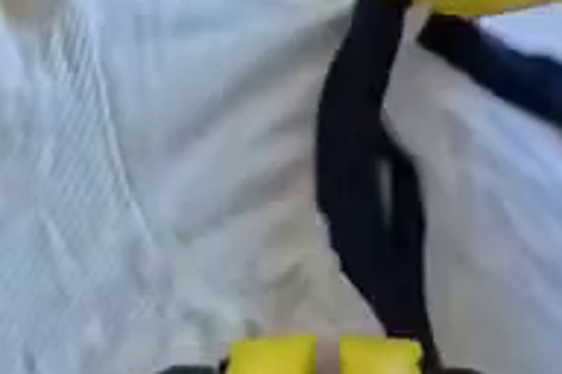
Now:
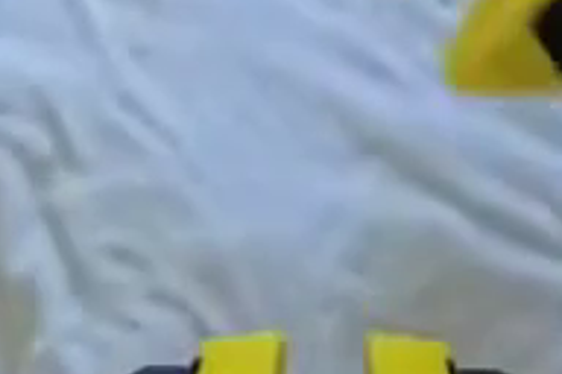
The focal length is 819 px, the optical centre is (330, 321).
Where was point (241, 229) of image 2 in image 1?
out of view
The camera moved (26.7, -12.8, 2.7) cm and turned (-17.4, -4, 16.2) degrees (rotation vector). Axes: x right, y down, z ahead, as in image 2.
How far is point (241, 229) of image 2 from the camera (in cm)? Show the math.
In image 1: out of view, so can't triangulate
Estimated depth ≈ 26.4 cm
